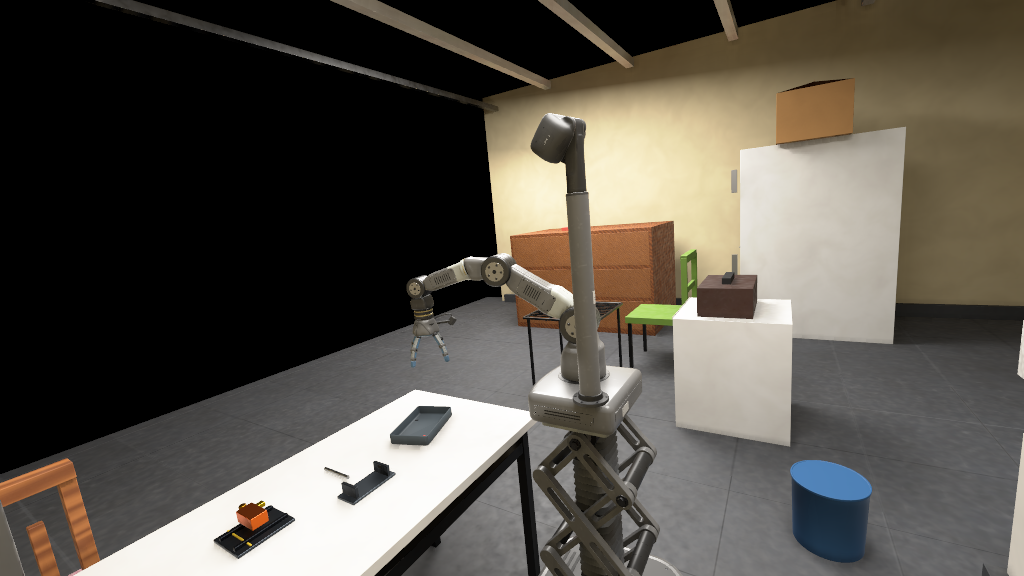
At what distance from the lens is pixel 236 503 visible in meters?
1.195

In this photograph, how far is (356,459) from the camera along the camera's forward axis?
1365mm

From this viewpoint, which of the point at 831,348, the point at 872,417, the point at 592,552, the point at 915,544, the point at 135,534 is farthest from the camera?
the point at 831,348

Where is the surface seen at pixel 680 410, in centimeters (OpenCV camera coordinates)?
(107.3, 78.0, 272.8)

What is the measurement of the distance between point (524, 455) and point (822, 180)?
12.810ft

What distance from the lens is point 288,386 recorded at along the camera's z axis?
416.1 cm

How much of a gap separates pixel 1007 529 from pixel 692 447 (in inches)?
48.43

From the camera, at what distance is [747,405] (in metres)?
2.512

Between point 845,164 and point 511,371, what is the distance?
11.380 ft

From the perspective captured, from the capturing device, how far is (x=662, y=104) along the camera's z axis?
5.464m

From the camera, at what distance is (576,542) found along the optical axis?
4.057ft

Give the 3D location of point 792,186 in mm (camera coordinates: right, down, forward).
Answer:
(2599, -940, 3969)

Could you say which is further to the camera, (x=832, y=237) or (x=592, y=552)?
(x=832, y=237)

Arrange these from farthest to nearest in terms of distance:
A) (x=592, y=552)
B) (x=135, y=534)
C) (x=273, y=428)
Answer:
(x=273, y=428), (x=135, y=534), (x=592, y=552)

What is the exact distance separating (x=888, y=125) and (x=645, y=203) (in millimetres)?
2545

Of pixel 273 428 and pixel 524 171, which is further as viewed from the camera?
pixel 524 171

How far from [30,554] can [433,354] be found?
308.0 cm

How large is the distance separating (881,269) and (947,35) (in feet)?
7.940

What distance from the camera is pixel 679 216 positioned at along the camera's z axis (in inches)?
220.99

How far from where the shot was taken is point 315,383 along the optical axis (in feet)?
13.697

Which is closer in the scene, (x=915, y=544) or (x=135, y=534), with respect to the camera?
(x=915, y=544)

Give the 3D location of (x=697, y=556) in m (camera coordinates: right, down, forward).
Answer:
(0.758, 1.097, 1.750)

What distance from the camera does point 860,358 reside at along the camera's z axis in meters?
3.563
